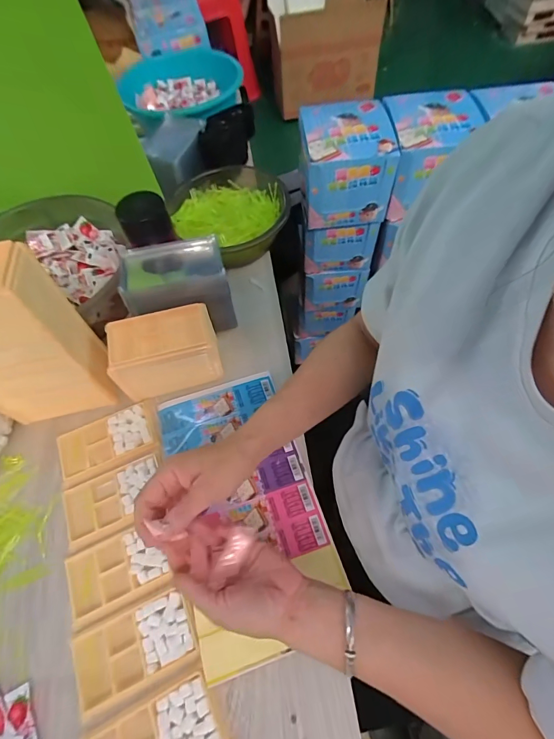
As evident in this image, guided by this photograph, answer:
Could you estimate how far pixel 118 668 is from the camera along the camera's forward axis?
0.392m

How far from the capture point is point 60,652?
1.337ft

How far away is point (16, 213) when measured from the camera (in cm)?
67.0

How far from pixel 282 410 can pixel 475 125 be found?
24.08 inches

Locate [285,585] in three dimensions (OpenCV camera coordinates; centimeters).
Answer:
(0.8, 19.7, 33.4)

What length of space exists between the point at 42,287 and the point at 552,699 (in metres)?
0.580

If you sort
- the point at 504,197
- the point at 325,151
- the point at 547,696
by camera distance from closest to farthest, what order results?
the point at 504,197 → the point at 547,696 → the point at 325,151

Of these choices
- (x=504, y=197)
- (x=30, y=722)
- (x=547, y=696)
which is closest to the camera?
(x=504, y=197)

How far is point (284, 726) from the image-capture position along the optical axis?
36.4cm

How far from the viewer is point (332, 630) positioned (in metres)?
0.306

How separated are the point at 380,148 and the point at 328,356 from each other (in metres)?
0.409

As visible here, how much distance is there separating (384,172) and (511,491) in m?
0.564

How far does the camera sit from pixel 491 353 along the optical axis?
0.773 feet

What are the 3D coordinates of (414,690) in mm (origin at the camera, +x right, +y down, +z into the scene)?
(108, 252, 288)

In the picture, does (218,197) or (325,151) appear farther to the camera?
(218,197)

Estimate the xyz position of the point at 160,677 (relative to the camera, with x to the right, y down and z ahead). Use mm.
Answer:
(-123, 324, 385)

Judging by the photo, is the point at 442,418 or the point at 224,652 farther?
the point at 224,652

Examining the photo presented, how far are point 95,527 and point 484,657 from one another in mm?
433

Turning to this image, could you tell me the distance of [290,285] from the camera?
1.122 metres

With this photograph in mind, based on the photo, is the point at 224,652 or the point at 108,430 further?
the point at 108,430

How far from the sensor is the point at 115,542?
45.4cm

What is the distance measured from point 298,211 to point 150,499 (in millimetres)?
996

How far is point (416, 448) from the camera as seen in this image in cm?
28.1
